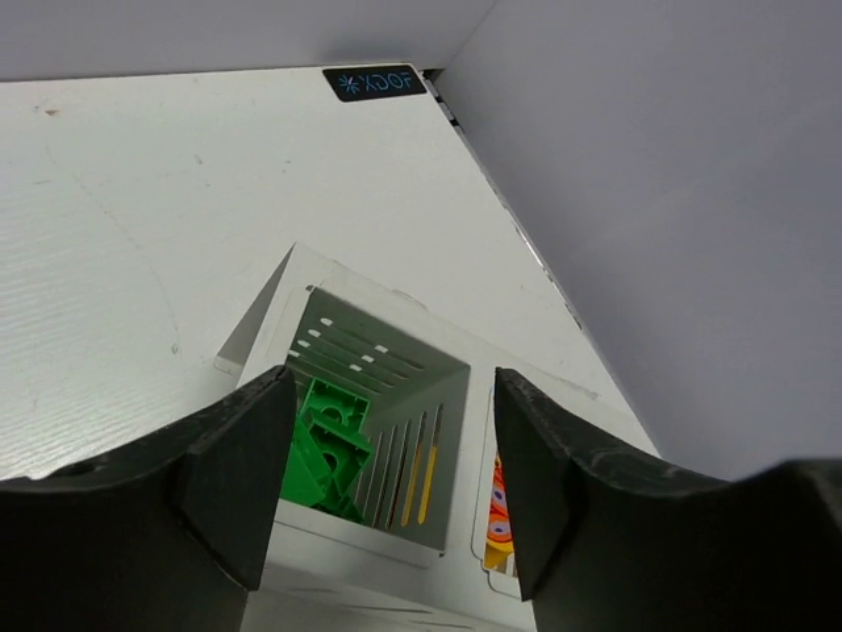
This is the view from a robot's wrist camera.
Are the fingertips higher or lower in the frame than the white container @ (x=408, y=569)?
higher
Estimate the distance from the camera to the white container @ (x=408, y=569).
16.6 cm
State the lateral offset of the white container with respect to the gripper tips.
0.5 cm right
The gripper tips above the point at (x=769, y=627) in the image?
yes
